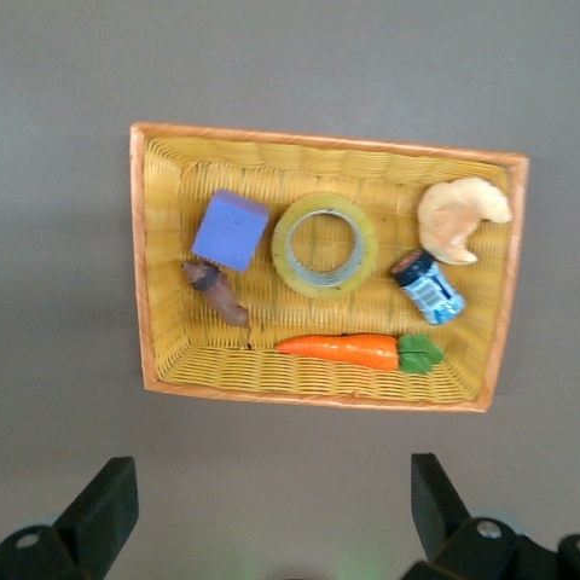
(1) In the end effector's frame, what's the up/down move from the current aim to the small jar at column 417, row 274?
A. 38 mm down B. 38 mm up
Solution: B. 38 mm up
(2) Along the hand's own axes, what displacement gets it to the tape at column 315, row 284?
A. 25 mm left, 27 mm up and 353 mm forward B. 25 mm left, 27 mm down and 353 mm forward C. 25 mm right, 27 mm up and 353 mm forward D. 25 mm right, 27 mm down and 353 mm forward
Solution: C. 25 mm right, 27 mm up and 353 mm forward
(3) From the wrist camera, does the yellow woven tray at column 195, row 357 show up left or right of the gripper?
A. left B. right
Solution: A. left
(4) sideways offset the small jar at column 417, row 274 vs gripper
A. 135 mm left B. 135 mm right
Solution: B. 135 mm right
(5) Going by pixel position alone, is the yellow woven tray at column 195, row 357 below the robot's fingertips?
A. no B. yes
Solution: A. no
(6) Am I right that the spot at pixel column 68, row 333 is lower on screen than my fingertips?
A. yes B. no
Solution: B. no
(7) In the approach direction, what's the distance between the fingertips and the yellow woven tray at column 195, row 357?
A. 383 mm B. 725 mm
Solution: A. 383 mm
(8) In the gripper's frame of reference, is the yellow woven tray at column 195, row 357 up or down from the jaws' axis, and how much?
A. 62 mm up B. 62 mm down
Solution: B. 62 mm down
